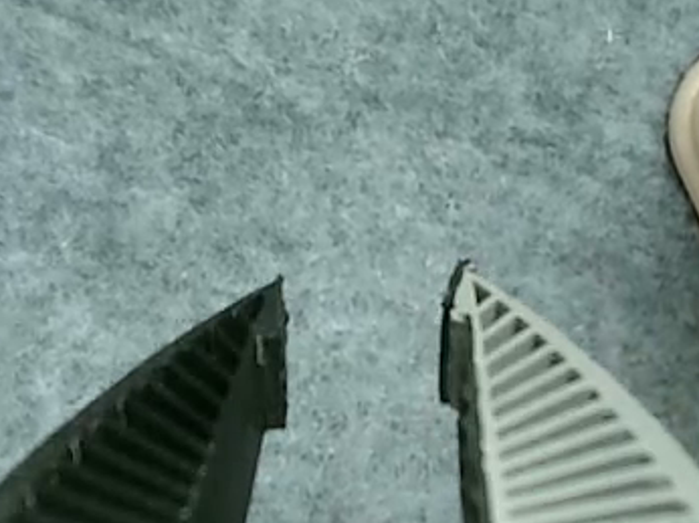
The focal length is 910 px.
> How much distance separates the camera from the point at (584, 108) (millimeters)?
Approximately 168 mm.
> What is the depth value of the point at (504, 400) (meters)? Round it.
Approximately 0.10 m.
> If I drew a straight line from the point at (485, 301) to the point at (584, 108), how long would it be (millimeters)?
Approximately 67 mm.
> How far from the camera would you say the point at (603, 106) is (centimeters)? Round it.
Approximately 17 cm.
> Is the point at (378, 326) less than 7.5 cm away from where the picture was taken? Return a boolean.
False
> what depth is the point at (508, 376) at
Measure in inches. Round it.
Approximately 4 in.
